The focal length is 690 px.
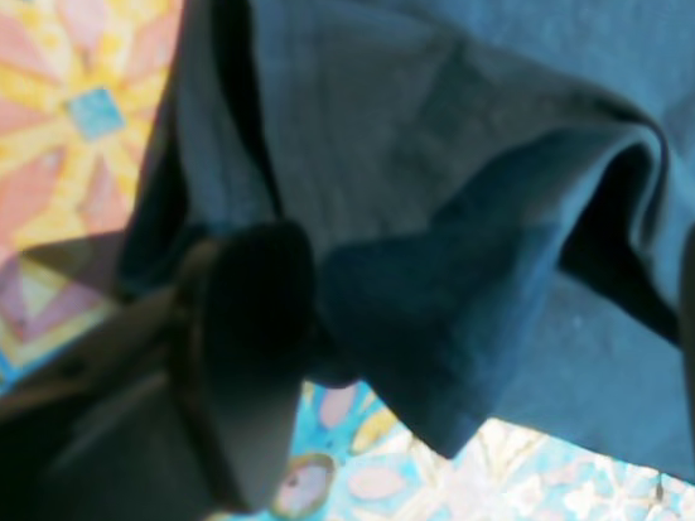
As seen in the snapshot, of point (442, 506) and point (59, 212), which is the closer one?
point (59, 212)

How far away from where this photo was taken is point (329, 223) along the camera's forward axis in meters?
0.143

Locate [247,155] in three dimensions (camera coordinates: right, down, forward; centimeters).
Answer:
(-1.9, -2.1, 14.9)

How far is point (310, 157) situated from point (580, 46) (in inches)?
4.03

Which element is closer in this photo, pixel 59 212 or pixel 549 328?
pixel 59 212

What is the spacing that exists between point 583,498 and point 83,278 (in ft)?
0.525

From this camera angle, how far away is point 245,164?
0.489 feet

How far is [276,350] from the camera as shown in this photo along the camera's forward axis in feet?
0.334

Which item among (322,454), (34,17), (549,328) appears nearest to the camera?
(34,17)

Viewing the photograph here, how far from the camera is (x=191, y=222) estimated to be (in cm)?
14.6

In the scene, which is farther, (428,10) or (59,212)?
(428,10)

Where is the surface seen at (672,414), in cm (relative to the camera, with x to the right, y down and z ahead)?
(11.3, 5.4, 22.0)

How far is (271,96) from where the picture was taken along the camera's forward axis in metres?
0.142

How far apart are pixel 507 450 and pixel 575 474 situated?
0.033m

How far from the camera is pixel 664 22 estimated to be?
0.214m

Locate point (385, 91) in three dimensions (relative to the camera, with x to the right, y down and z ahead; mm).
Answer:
(9, -35, 146)

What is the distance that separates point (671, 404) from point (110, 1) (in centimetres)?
19.6

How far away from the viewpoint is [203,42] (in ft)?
0.483

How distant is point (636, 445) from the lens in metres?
0.216

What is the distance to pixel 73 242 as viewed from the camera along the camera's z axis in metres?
0.139

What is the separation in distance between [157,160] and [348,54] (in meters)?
0.042

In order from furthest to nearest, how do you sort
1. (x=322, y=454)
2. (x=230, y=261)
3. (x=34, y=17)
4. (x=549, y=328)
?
(x=549, y=328) > (x=322, y=454) > (x=34, y=17) > (x=230, y=261)

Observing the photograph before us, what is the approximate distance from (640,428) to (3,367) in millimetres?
179
